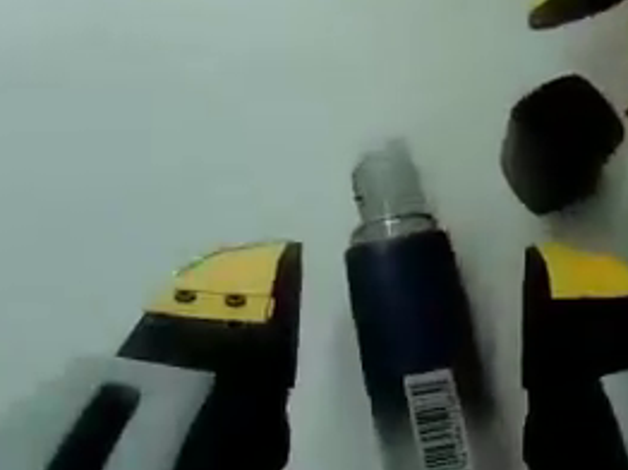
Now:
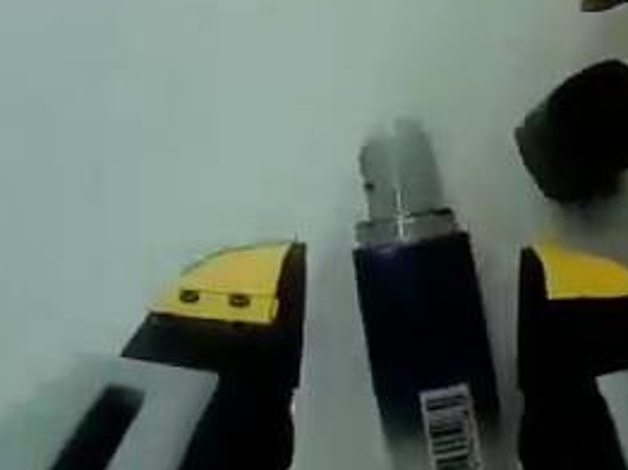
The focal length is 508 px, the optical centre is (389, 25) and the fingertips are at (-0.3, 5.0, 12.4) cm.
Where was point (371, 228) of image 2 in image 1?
[362, 232]
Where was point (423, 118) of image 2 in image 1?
[406, 137]
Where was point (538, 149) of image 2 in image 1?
[512, 158]
